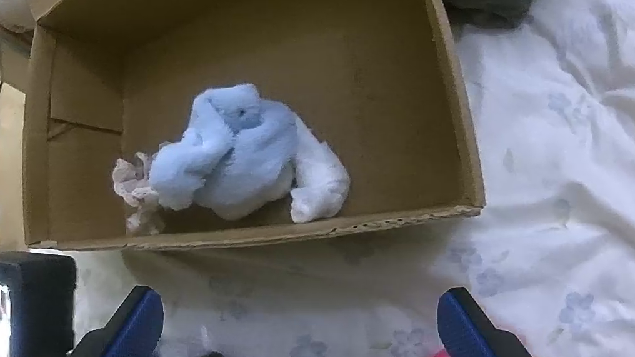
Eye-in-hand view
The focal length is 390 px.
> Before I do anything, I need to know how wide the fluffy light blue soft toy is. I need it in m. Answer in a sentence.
That'd be about 0.065 metres.
